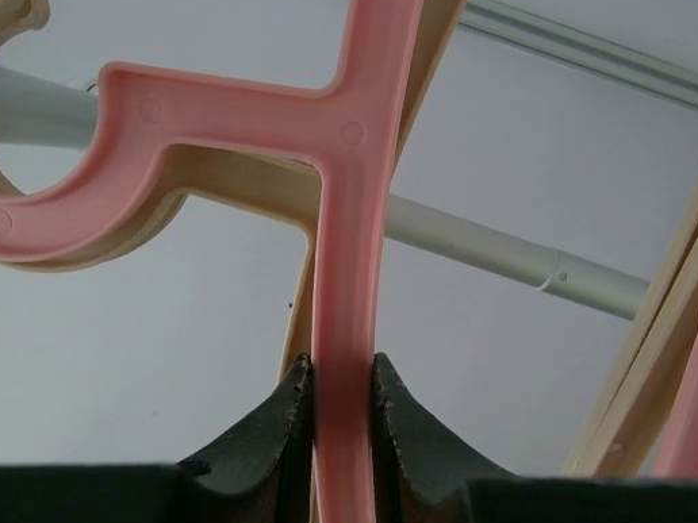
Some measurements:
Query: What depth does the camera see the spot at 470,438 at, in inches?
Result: Roughly 26.0 in
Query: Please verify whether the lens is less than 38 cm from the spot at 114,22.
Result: Nope
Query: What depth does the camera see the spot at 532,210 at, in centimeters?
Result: Roughly 63.2 cm
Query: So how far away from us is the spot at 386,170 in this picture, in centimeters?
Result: Roughly 13.4 cm
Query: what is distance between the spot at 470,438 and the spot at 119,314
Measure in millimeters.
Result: Roughly 461 mm
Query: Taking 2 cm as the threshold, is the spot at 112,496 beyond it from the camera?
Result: Yep
